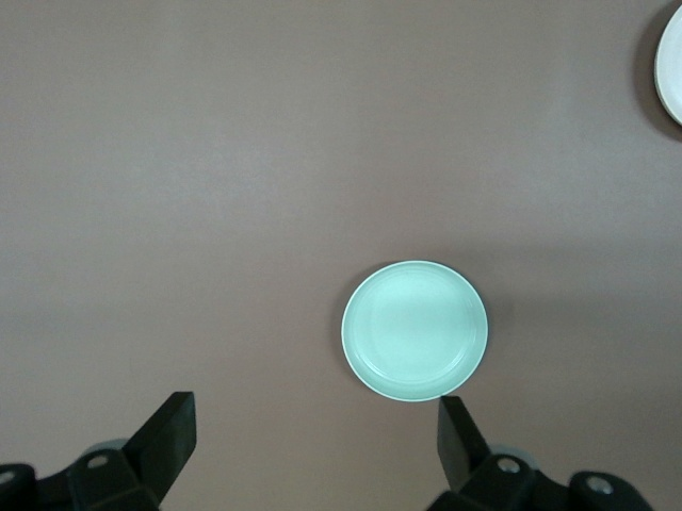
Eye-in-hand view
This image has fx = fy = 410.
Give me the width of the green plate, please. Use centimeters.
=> 19.7
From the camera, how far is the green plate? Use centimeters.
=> 58.1
